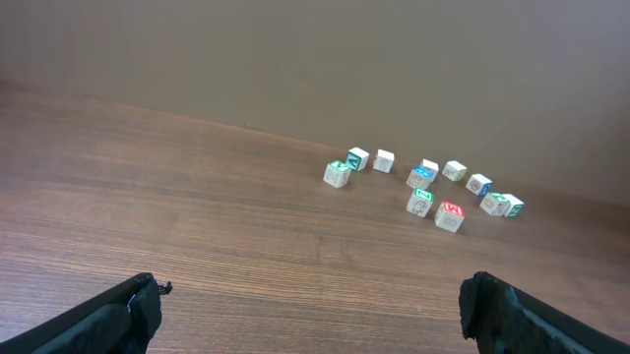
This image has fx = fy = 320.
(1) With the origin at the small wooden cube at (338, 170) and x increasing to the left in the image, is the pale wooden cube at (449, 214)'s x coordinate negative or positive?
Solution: negative
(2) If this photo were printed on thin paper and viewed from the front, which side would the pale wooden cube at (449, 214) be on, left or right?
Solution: right
